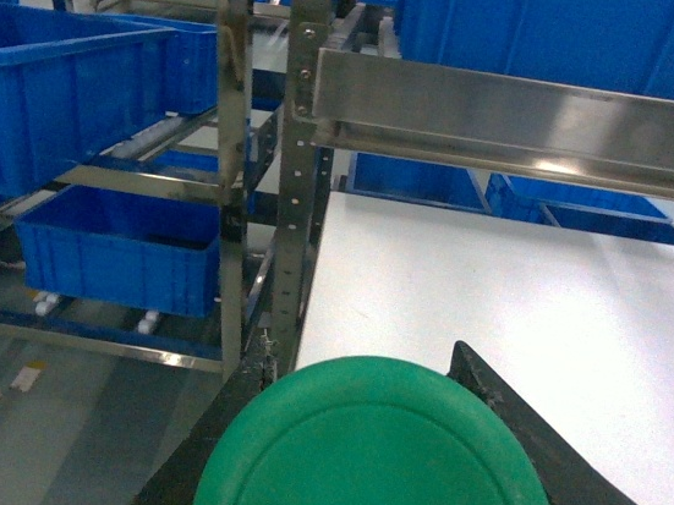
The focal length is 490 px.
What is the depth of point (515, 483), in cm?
6.8
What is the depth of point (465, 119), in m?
0.506
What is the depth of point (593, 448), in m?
0.379
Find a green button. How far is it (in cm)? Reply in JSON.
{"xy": [373, 460], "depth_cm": 6.2}
